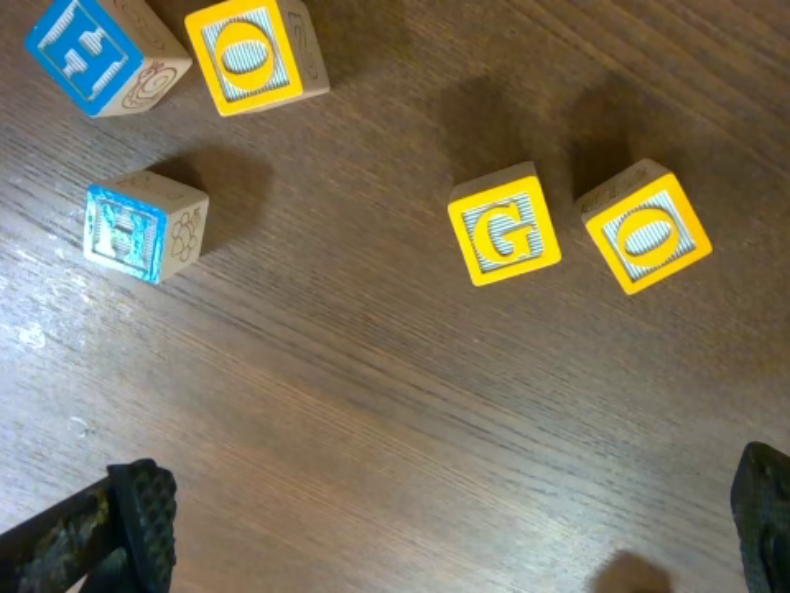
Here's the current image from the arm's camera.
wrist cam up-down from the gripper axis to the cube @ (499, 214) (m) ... up by 0.02
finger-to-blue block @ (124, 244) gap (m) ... 0.16
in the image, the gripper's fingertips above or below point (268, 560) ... above
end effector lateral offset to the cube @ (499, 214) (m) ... right by 0.02
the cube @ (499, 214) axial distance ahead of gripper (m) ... 0.10
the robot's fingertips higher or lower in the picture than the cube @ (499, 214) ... lower
